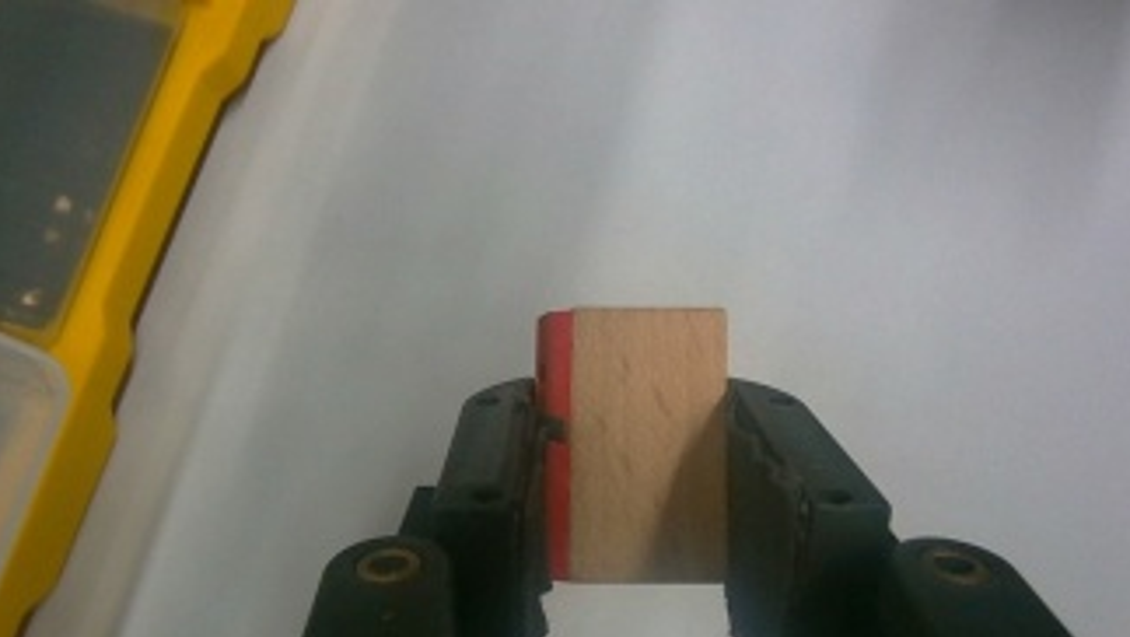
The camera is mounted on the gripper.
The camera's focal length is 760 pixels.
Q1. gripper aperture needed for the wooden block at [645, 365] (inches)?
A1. 0.7 in

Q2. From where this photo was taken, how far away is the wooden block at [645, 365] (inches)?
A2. 3.4 in

